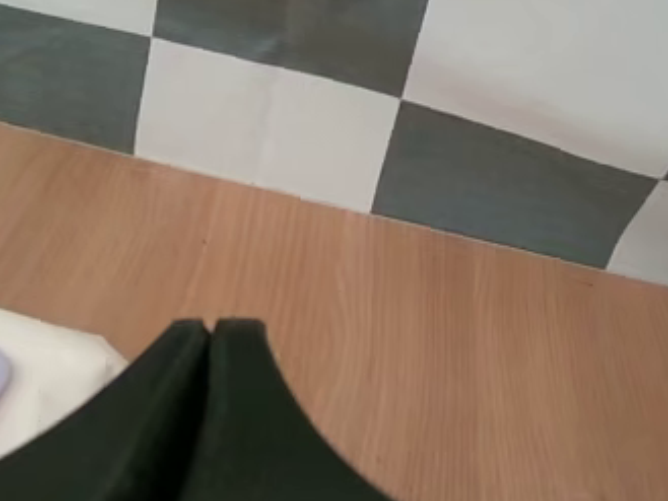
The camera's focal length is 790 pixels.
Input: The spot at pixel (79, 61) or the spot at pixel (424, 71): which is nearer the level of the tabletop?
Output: spot at pixel (79, 61)
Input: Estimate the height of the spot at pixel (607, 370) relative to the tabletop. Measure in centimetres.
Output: 0.0
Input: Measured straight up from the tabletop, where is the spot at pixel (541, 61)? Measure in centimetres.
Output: 13.3
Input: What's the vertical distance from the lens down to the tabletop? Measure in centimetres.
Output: 32.5
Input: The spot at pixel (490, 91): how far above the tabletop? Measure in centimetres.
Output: 10.5
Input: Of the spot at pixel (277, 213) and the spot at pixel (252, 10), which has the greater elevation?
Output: spot at pixel (252, 10)
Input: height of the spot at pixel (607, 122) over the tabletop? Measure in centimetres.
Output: 10.7
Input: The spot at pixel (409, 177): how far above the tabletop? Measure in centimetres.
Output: 2.9
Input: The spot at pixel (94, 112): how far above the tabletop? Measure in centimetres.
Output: 2.3
